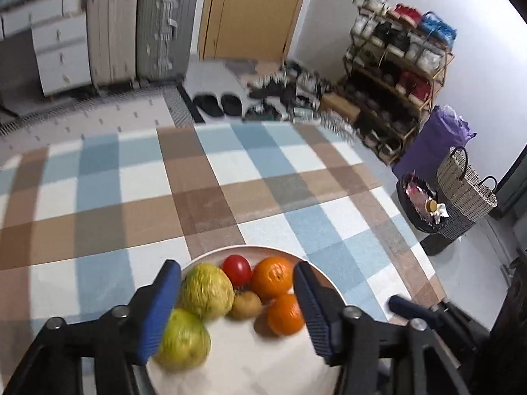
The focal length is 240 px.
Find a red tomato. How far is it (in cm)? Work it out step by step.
Location: (237, 269)
Endpoints: (228, 256), (247, 283)
Apparent size = sqrt((247 - 228)**2 + (283 - 256)**2) = 33 px
Physical size ~ 3.7 cm
Distance = focal length * physical size / apparent size = 240 * 3.7 / 33 = 26.9 cm
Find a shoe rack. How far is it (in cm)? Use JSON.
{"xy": [379, 150], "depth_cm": 156.3}
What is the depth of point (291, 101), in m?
1.736
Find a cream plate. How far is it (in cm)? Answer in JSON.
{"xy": [258, 392], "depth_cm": 19.4}
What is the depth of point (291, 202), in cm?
37.7
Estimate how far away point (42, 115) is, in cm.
123.7
